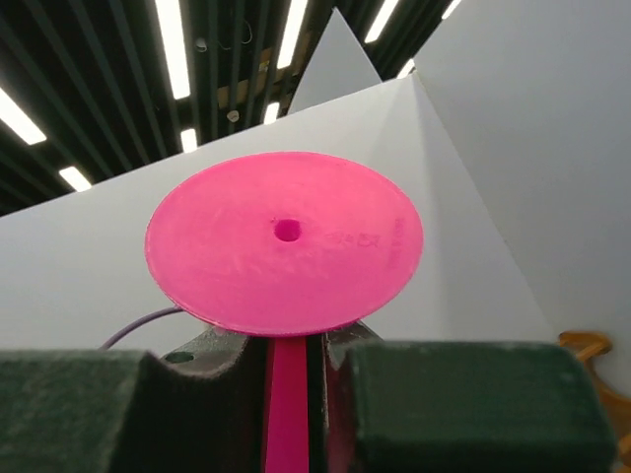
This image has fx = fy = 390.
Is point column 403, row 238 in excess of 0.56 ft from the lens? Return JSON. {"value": false}
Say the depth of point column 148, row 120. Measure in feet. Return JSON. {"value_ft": 8.7}
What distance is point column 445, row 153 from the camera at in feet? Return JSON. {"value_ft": 2.8}
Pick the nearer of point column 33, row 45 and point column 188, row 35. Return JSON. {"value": "point column 33, row 45"}
